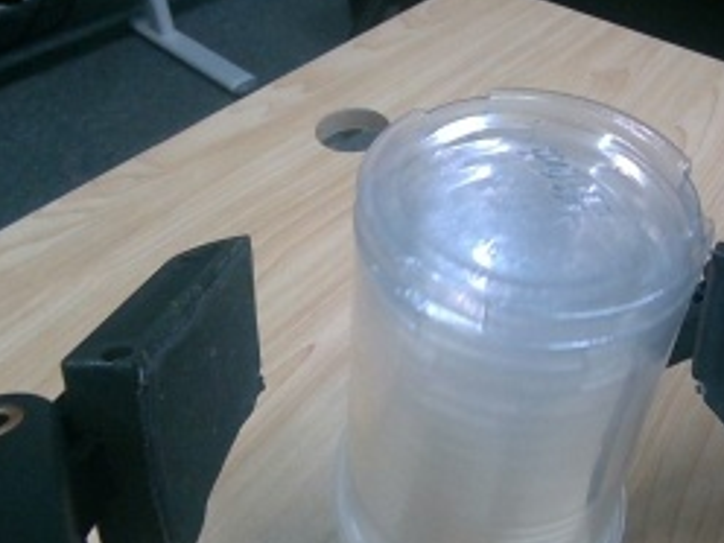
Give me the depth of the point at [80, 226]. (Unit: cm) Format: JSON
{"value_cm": 37.2}
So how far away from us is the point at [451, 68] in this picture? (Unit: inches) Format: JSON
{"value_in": 18.5}
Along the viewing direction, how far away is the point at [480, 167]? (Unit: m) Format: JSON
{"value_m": 0.095}
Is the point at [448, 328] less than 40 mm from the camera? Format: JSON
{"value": false}
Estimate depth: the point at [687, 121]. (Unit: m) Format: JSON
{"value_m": 0.412}
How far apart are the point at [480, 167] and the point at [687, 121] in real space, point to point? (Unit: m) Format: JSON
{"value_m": 0.387}
